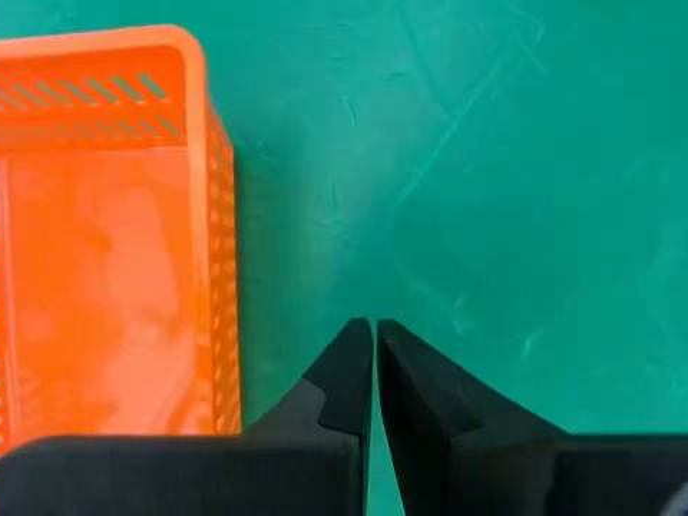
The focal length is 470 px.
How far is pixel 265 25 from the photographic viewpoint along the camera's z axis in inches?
6.07

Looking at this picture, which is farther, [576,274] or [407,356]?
[576,274]

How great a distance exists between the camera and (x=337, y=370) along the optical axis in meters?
0.077

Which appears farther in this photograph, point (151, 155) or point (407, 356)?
point (151, 155)

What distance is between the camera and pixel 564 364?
151 millimetres

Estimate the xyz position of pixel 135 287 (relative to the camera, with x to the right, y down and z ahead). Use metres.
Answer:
(-0.073, 0.010, 0.160)

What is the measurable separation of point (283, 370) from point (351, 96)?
9.4 centimetres

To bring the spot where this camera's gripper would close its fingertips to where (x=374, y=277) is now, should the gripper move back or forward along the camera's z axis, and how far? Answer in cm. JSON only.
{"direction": "forward", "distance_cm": 4.4}

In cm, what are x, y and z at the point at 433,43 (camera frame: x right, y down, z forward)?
(2.9, -6.9, 15.1)

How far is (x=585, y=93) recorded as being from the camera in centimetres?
14.8

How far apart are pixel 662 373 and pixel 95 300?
0.191 metres

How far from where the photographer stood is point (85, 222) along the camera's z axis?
0.161 metres

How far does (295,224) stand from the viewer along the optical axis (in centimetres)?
15.5

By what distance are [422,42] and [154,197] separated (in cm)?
10.3

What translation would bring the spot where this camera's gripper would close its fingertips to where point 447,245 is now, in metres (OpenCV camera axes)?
(0.027, -0.024, 0.042)

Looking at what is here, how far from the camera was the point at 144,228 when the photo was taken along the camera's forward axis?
15.9cm

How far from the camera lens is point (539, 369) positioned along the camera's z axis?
0.151m

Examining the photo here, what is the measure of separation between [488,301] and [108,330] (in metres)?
0.131

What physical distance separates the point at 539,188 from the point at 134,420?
159mm

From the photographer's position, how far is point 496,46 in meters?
0.149

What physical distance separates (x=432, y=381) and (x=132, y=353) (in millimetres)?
126

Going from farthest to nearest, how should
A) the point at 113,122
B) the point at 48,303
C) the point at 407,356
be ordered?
1. the point at 48,303
2. the point at 113,122
3. the point at 407,356

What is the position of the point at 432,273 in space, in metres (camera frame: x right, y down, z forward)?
(0.029, 0.005, 0.153)

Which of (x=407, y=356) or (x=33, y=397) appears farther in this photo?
(x=33, y=397)

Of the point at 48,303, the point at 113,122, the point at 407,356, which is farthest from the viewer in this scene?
the point at 48,303

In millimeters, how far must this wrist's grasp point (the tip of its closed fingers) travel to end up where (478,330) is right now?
56

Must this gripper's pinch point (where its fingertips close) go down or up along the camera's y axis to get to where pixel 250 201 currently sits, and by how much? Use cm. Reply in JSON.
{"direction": "up", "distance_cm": 3.9}
